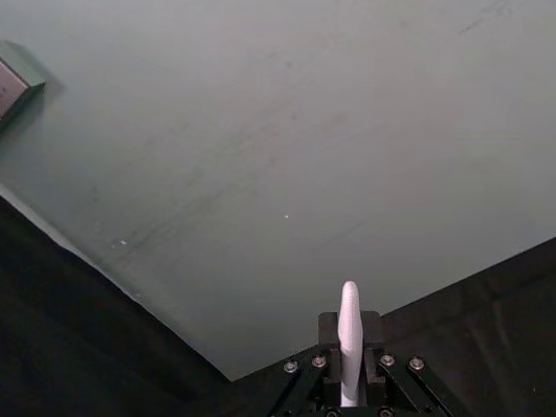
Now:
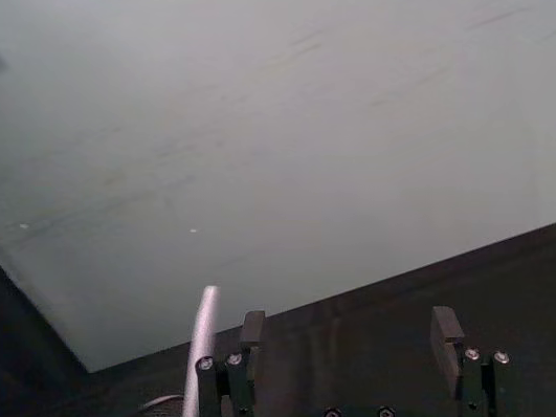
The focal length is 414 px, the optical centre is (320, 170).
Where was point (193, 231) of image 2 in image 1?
[286, 216]
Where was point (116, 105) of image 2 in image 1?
[178, 101]
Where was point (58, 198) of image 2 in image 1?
[146, 209]
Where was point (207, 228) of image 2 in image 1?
[301, 211]
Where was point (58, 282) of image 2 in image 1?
[167, 289]
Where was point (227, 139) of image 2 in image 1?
[302, 111]
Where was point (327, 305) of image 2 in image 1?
[476, 285]
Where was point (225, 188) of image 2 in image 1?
[311, 164]
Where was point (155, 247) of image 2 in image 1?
[251, 240]
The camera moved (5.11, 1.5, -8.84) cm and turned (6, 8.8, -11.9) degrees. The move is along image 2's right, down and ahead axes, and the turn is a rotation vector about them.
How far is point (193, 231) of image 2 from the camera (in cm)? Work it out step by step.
Same point in image 1: (286, 216)
Lens distortion: small
Without the rotation = (286, 216) rotated by (-6, -8.8, 11.9) degrees = (206, 247)
Shift in y = 247 - 231 = 16 px
Pixels from centre = 247 - 170 = 77 px
Depth = (focal length * move down - pixels from centre * move ahead) / shift = (414 * 1.5 - 77 * (-8.84)) / 16 = (621 - (-680.68)) / 16 = 1301.68 / 16 = 81.4 cm
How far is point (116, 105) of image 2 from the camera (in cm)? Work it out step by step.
Same point in image 1: (178, 101)
Lens distortion: small
Without the rotation = (178, 101) rotated by (-6, -8.8, 11.9) degrees = (120, 106)
Shift in x = 120 - 116 = 4 px, too small to triangulate
Estimated depth ~ 73.3 cm
